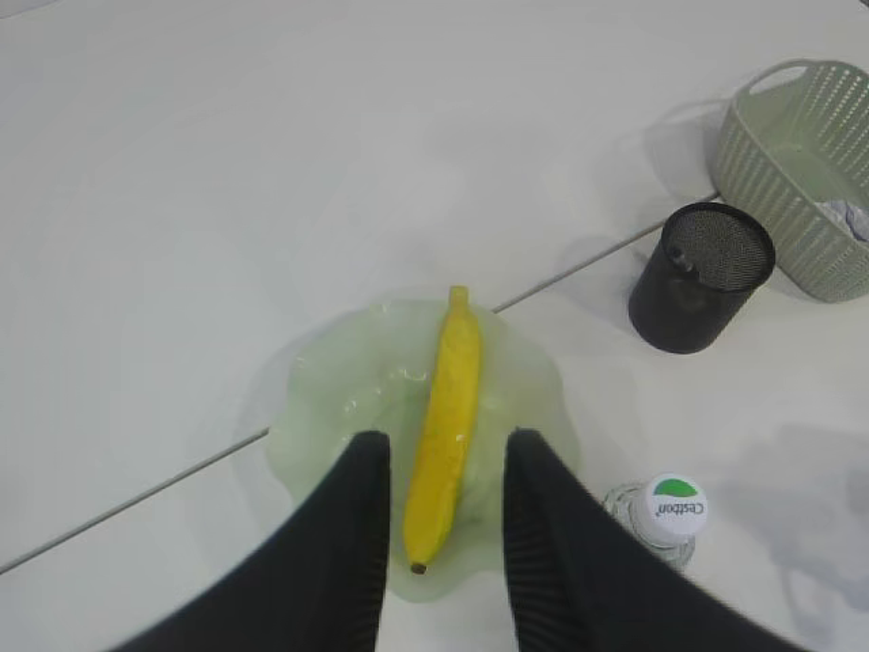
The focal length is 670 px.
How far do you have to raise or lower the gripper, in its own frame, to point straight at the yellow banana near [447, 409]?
18.2 cm down
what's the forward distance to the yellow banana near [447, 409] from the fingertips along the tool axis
33.8 cm
